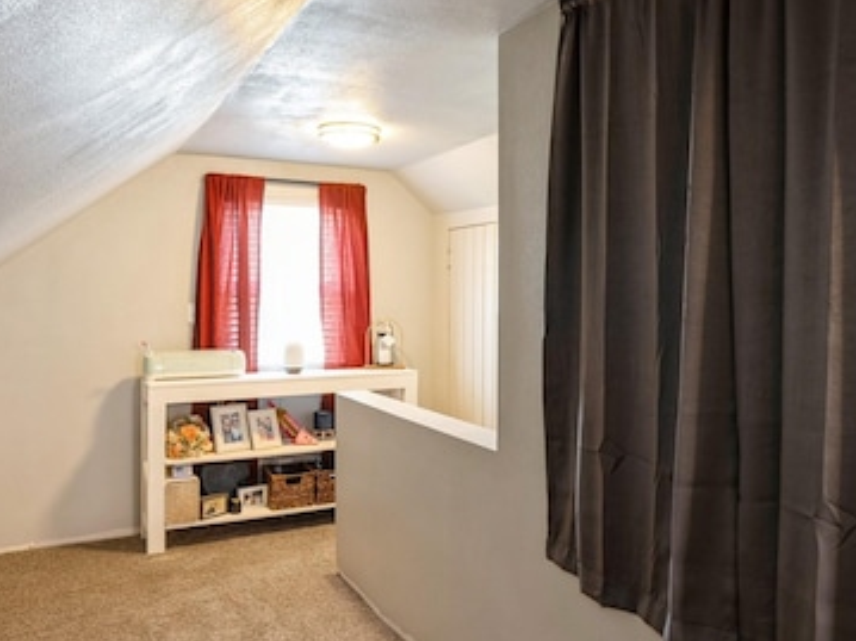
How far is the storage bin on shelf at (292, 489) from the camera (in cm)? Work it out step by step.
Edges: (266, 485), (316, 485)
Real size ≈ 28.4 cm
Size in pixels = 316 - 266 = 50 px
Focal length ≈ 700 px
Distance = focal length × real size / size in pixels = 700 × 28.4 / 50 = 397.6 cm
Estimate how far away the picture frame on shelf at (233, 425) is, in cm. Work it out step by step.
Edges: (230, 403), (230, 452)
Real size ≈ 27.4 cm
Size in pixels = 452 - 403 = 49 px
Distance = focal length × real size / size in pixels = 700 × 27.4 / 49 = 391.4 cm
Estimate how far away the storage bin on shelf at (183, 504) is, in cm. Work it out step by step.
Edges: (183, 477), (183, 525)
Real size ≈ 24.8 cm
Size in pixels = 525 - 477 = 48 px
Distance = focal length × real size / size in pixels = 700 × 24.8 / 48 = 361.7 cm
